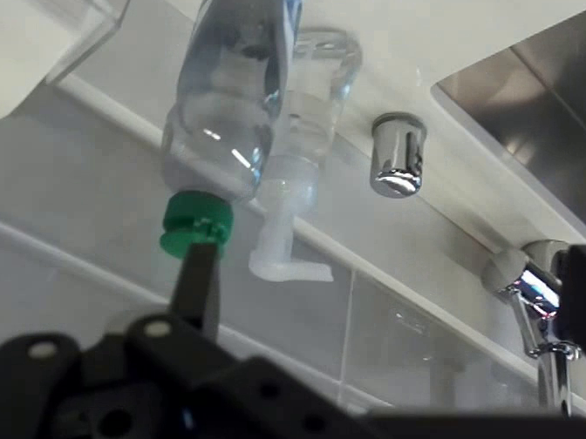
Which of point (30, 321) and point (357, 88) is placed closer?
point (30, 321)

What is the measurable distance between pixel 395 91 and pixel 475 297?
266mm

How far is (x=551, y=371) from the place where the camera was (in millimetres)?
637

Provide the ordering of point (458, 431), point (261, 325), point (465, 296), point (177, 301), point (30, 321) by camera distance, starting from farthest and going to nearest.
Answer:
point (465, 296) > point (261, 325) > point (30, 321) > point (177, 301) > point (458, 431)

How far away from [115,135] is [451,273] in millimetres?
372

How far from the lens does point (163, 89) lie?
0.46 metres

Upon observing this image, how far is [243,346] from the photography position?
48.2cm

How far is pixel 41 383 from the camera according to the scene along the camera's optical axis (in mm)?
98

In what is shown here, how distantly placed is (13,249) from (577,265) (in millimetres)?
313

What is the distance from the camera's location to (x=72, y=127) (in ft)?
1.36

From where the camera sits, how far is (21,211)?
0.38 meters

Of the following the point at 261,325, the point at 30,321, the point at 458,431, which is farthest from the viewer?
the point at 261,325

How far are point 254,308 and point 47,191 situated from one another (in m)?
0.18

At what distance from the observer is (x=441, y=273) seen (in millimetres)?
641

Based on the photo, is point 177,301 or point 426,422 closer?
point 426,422

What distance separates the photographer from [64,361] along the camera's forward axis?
0.342ft

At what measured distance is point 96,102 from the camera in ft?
1.41

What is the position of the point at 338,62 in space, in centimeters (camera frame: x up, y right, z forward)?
(11.7, 3.4, 47.5)

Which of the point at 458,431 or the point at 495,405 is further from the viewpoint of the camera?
the point at 495,405

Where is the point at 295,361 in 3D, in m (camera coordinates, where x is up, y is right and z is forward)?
(-0.114, 0.001, 0.516)

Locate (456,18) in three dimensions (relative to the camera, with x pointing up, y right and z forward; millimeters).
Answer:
(135, 109, 432)

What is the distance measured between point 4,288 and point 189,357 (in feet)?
0.96

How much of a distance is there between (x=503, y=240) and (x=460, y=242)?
1.79 inches
